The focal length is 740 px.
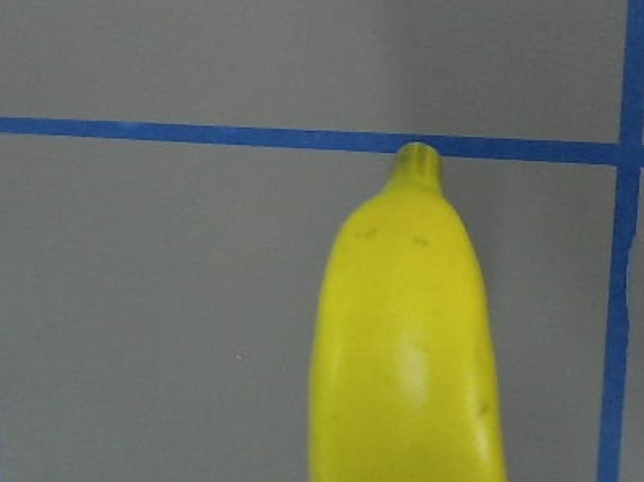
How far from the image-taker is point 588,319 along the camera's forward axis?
0.35 metres

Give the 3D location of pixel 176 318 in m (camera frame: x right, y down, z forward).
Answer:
(-0.085, 0.045, 0.444)

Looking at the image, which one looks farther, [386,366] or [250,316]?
[250,316]

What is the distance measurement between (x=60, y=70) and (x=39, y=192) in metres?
0.08

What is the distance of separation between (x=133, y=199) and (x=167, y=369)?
0.10 m

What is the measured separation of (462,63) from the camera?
345 millimetres

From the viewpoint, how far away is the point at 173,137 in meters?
0.42

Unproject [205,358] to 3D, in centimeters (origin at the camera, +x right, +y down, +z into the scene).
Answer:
(-6.7, 6.8, 44.2)

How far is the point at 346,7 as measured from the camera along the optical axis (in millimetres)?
361

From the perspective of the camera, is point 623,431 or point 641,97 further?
point 623,431

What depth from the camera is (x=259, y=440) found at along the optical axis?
0.44m

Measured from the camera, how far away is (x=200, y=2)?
1.283ft

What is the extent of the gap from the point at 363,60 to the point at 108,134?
0.16m

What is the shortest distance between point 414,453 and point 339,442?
14 mm

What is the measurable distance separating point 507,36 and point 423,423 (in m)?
0.25

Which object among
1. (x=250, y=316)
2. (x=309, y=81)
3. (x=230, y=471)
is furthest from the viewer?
(x=230, y=471)

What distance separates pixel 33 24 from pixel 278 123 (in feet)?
0.55

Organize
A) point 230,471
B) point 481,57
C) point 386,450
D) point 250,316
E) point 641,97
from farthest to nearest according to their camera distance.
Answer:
point 230,471 → point 250,316 → point 481,57 → point 641,97 → point 386,450

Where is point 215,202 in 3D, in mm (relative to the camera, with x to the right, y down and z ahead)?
(-59, -22, 415)

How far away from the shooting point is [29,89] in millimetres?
449

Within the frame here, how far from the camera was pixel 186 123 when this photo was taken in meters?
0.41

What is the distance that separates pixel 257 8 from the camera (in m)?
0.38

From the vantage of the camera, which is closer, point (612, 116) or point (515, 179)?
point (612, 116)
